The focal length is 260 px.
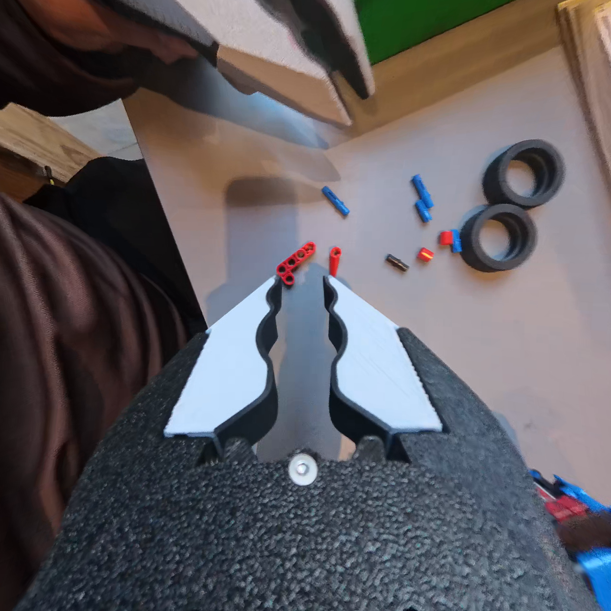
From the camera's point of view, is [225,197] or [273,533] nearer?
[273,533]

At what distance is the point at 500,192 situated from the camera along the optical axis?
0.164 meters

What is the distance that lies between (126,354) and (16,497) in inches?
3.97

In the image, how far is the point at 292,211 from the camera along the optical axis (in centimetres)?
17.7

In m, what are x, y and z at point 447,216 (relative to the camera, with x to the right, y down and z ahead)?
(0.098, -0.061, 0.176)

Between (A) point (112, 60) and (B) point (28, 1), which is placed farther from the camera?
(A) point (112, 60)

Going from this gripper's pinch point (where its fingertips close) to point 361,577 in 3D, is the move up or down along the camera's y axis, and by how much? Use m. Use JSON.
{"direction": "down", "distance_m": 0.055}

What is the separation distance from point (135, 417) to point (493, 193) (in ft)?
0.726

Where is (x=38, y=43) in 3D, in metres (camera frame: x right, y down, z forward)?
(-0.151, -0.148, 0.145)

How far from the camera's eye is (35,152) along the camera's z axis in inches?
20.98

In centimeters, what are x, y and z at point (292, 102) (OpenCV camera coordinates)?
(-0.6, -9.3, 11.7)

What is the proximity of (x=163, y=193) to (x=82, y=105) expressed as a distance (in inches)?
4.04

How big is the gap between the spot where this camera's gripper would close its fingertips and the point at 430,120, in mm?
143

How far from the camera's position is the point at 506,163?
161mm

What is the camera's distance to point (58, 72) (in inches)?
6.36

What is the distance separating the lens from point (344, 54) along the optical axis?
115 millimetres

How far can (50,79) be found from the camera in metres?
0.167

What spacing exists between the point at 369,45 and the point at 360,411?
20.5cm

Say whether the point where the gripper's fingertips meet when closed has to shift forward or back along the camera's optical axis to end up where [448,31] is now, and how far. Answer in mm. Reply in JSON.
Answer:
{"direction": "forward", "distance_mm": 21}

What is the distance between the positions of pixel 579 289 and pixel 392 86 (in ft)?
0.622

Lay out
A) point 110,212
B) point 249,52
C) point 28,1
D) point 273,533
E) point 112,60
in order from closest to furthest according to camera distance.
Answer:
point 273,533
point 249,52
point 28,1
point 112,60
point 110,212

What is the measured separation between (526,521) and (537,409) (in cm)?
17.9

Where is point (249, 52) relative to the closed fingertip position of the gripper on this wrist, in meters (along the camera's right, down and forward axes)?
(-0.021, -0.083, -0.054)

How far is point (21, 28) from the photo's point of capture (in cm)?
14.1

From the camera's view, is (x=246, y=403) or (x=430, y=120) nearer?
(x=246, y=403)

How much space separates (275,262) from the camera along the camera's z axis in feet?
0.584

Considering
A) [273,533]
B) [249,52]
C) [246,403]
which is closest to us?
[273,533]
